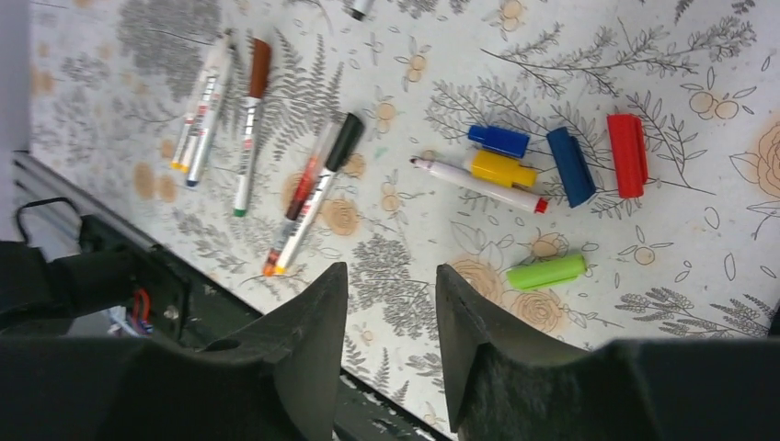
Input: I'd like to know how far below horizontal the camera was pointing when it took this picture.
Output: approximately 59°
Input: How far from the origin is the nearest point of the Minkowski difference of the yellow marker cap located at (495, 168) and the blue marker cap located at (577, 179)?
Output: approximately 1.1 cm
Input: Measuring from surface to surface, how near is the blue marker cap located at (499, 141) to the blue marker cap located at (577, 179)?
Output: approximately 1.0 cm
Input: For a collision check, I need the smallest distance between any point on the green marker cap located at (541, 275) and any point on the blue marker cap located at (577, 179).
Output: approximately 2.6 cm
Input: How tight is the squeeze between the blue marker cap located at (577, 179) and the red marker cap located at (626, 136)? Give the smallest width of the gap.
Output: approximately 1.1 cm
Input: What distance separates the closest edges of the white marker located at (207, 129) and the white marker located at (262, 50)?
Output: approximately 3.5 cm
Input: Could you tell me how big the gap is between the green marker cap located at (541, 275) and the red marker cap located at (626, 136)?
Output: approximately 3.7 cm
